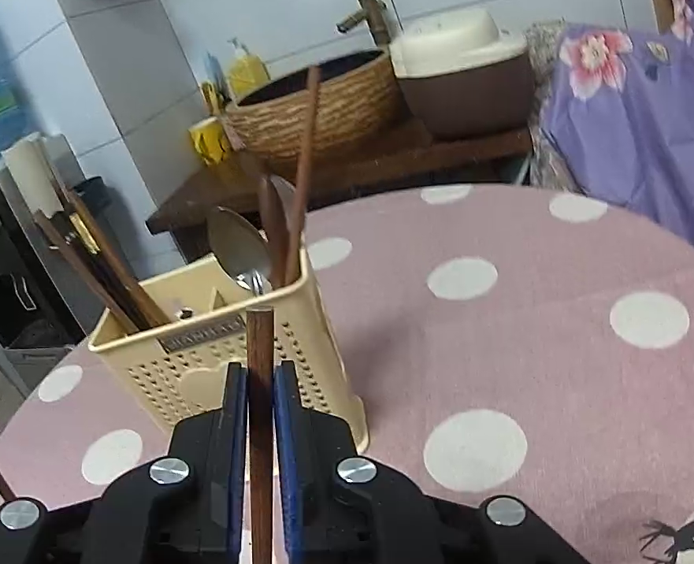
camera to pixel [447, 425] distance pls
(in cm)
33.4 cm.

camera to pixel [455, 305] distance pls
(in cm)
44.2 cm.

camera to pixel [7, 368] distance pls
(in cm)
103.2 cm.

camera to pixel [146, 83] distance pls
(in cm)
102.0 cm.

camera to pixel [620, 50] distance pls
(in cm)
61.6 cm.

